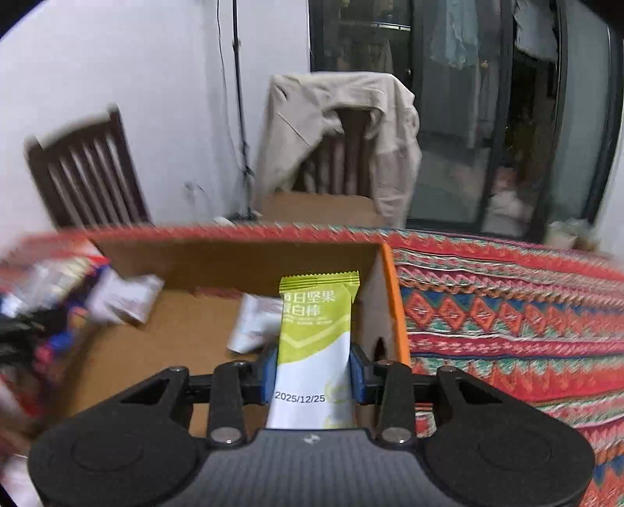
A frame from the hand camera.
1. Note to self: check how much farther the point at [225, 87] is from the camera than the point at [511, 345].
1077mm
2. Is the point at [253, 258] further away from the camera than the point at [387, 351]?
yep
3. depth from camera for the point at [265, 378]
99mm
4. Estimate depth: the point at [304, 406].
112mm
5. What's the z-distance of the point at [408, 51] from the camera?
1178mm
6. Give an estimate of the distance between the point at [387, 351] and the point at [304, 406].
75mm
